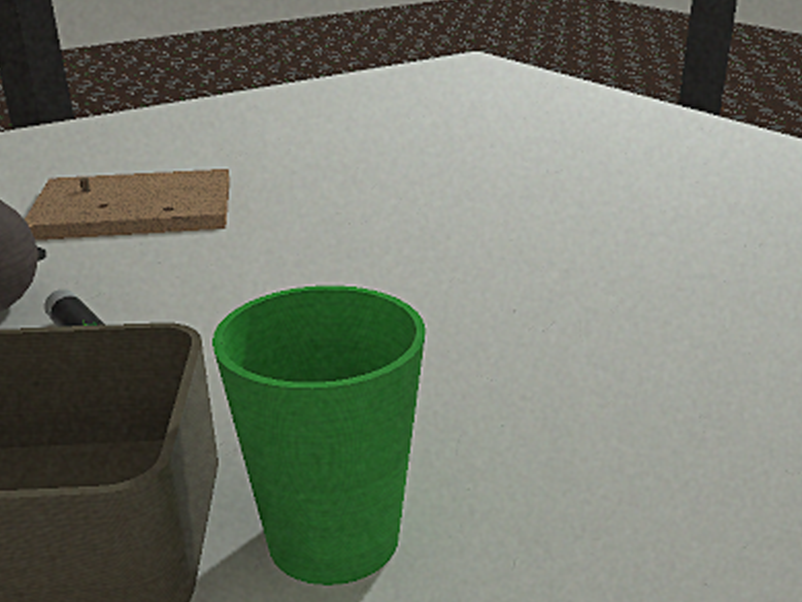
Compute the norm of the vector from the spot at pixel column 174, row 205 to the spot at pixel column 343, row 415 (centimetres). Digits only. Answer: 38.5
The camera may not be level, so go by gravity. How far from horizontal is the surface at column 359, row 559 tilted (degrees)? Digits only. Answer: 83
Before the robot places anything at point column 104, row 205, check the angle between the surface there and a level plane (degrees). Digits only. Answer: 0
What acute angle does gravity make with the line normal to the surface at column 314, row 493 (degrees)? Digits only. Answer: 83
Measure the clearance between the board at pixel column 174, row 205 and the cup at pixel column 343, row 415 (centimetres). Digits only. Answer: 29.0
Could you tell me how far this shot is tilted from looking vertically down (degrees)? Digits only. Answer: 63
